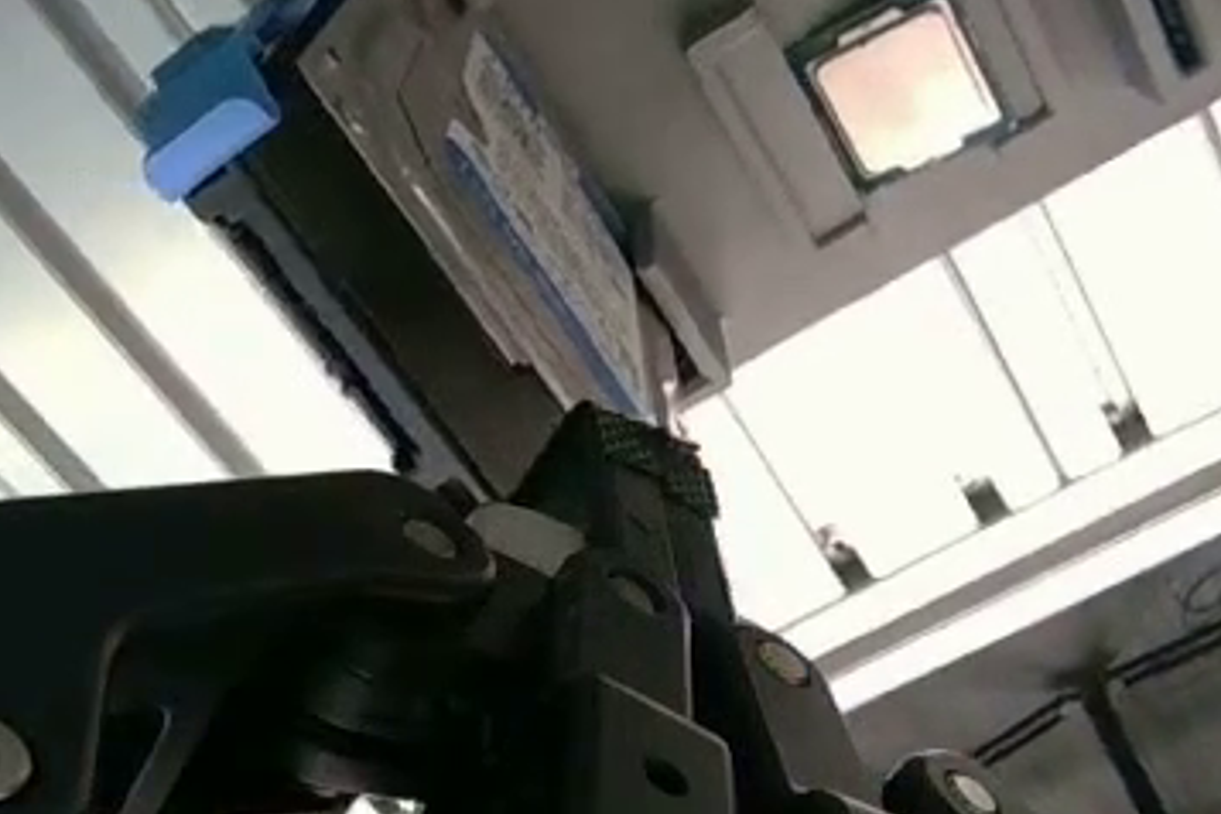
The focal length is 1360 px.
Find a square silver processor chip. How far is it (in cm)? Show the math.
Position in the image: (904, 97)
Edges: (867, 17), (937, 157)
Apparent size = sqrt((937 - 867)^2 + (157 - 17)^2) = 157 px
Physical size: about 3.4 cm
Depth = focal length * physical size / apparent size = 1360 * 3.4 / 157 = 29.5 cm
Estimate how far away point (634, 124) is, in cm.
29.9
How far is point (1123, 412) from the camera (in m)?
0.35
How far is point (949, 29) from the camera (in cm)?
27.8
